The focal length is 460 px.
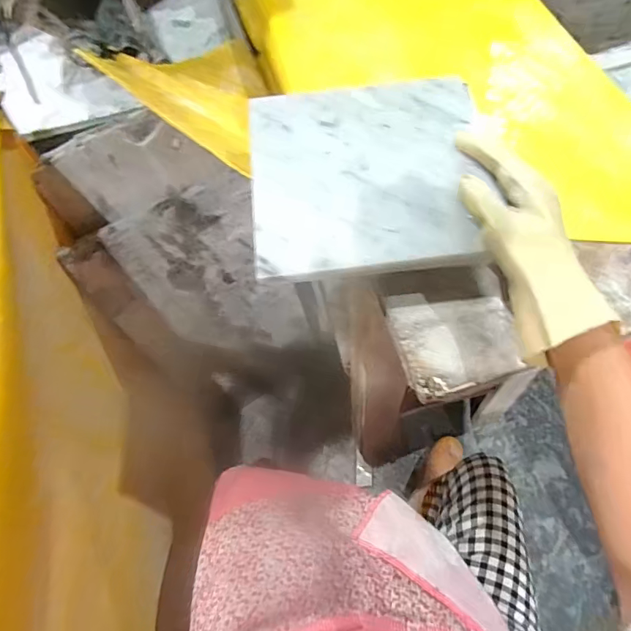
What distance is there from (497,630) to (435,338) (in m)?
0.33

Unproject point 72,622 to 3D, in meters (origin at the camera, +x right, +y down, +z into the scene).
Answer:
(-0.280, 0.356, 0.543)

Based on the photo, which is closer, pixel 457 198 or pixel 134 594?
pixel 457 198

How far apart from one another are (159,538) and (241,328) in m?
0.40

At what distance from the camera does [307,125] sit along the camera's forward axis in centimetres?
41.9

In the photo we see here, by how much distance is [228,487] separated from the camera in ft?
2.12

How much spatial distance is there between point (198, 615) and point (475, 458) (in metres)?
0.41

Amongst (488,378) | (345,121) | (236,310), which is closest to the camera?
(488,378)

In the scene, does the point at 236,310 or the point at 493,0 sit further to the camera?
the point at 236,310

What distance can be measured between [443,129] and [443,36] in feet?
0.69

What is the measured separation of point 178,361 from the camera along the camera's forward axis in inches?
36.26

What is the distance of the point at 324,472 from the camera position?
1079mm

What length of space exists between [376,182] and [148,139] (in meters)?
0.40

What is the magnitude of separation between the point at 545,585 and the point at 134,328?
0.97 meters

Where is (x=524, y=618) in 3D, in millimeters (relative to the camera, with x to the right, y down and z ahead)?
(230, 333, 480)

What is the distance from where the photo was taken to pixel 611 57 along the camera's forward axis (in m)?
0.99

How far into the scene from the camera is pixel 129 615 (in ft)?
2.10

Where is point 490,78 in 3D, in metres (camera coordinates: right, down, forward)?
(0.193, -0.259, 0.505)

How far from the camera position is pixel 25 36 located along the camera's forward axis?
73.8cm

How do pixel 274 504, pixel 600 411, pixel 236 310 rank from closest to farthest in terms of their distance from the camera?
pixel 600 411 → pixel 274 504 → pixel 236 310

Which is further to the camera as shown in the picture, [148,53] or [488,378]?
[148,53]

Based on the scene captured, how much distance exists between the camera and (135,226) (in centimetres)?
72.0

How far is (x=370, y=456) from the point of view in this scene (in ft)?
3.45
